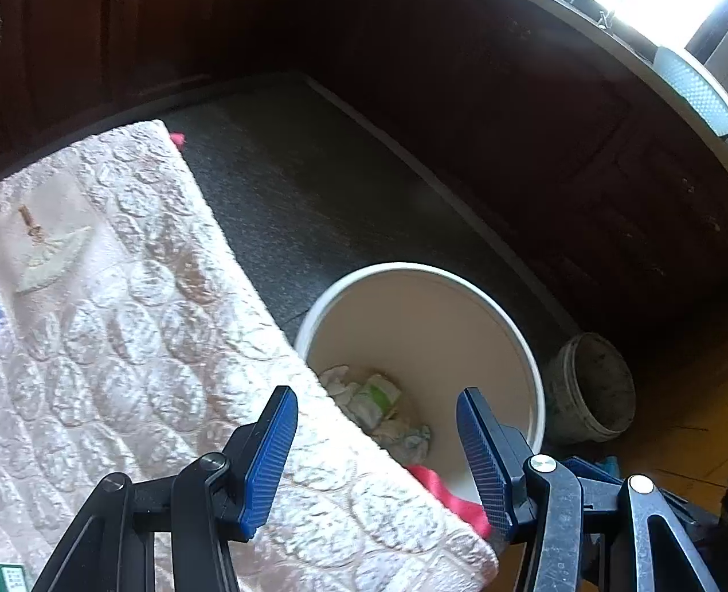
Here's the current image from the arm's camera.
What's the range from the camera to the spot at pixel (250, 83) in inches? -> 49.6
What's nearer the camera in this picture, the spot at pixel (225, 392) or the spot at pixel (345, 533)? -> spot at pixel (345, 533)
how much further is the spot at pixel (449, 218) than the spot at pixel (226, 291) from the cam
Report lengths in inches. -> 37.1
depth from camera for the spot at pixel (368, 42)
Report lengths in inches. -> 42.2
